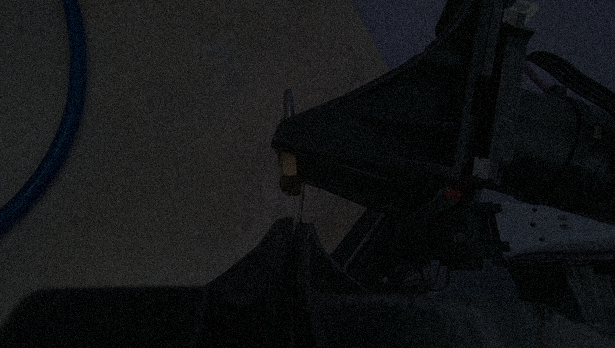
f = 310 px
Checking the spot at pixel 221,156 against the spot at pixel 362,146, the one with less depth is the spot at pixel 362,146.
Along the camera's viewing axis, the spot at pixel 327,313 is three centimetres out.
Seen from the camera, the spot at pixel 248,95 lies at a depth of thirty-eight centimetres.
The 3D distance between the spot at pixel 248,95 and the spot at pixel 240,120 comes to four centimetres.
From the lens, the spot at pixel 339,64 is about fifty-two centimetres away.
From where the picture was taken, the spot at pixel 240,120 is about thirty-six centimetres away.
